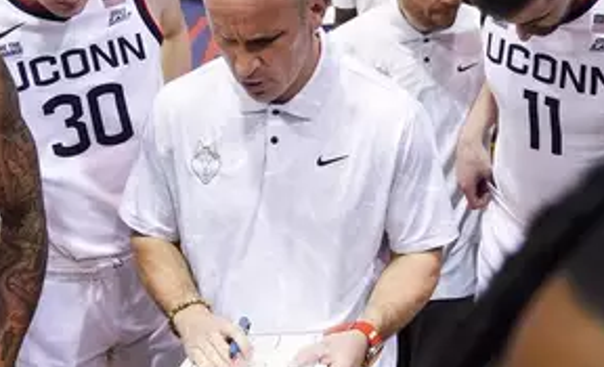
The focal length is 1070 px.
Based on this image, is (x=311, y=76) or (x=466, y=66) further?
(x=466, y=66)

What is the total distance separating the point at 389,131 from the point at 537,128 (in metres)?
0.84

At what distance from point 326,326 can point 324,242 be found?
18cm

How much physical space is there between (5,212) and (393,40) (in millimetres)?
1431

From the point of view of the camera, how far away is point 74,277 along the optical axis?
296 cm

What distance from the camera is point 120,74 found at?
2.93 meters

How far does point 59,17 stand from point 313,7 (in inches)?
36.0

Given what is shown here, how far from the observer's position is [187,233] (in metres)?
2.31

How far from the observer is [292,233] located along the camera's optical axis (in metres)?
2.24

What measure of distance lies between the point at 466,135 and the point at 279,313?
122cm

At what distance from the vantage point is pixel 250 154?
226 centimetres

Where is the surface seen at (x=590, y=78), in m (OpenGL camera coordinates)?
(0.75, 0.27, -2.82)

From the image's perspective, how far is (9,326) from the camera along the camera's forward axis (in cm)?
232

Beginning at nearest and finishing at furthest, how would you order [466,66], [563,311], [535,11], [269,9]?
[563,311] < [269,9] < [535,11] < [466,66]

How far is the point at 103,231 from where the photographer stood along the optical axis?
295 centimetres

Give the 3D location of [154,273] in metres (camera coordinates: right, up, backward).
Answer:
(-0.32, -0.19, -2.32)

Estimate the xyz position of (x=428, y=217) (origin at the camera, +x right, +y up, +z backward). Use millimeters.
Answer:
(273, -72, -2320)

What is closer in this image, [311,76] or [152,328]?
[311,76]

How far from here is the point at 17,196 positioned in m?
2.38

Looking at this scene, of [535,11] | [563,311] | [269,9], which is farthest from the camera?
[535,11]

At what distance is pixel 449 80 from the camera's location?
132 inches

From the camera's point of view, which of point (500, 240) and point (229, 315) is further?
point (500, 240)

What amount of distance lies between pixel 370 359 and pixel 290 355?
0.57 ft
